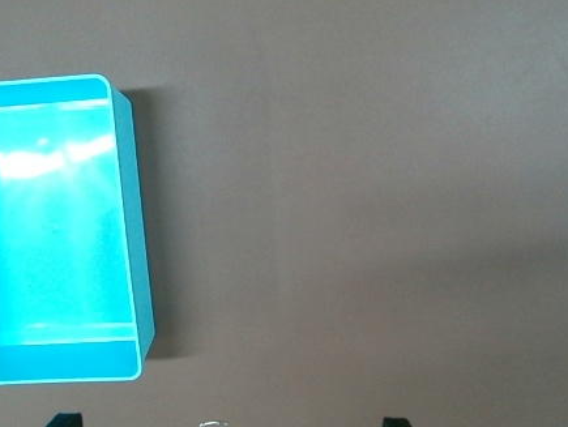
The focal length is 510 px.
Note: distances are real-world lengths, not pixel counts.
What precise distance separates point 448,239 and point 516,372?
19.8cm

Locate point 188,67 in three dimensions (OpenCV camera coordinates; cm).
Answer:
(-11.2, -17.0, 60.0)

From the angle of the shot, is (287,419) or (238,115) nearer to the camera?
(238,115)

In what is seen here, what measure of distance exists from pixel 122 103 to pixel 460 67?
385 millimetres

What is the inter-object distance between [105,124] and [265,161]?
197 mm

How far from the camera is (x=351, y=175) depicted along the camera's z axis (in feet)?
2.02

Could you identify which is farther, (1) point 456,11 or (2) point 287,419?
(2) point 287,419

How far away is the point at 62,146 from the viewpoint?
1.998ft

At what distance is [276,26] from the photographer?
0.60 m

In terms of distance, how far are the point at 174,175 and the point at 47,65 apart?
0.20m

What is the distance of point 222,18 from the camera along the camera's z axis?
0.59m

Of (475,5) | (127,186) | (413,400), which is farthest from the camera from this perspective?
(413,400)

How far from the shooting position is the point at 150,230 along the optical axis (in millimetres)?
619

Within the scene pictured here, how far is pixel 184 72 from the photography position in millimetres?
601

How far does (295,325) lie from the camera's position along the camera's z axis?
2.076 feet

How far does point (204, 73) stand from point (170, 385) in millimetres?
393

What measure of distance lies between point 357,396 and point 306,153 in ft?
1.04

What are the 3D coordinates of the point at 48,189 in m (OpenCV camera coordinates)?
(-0.289, -0.029, 0.614)

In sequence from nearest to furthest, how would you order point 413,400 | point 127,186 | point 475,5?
point 127,186
point 475,5
point 413,400

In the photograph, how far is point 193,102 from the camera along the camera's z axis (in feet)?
1.98

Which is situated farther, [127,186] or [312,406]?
[312,406]

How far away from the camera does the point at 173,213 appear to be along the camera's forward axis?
61.7cm

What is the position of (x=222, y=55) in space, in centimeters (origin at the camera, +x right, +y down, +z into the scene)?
(-7.2, -18.2, 59.9)
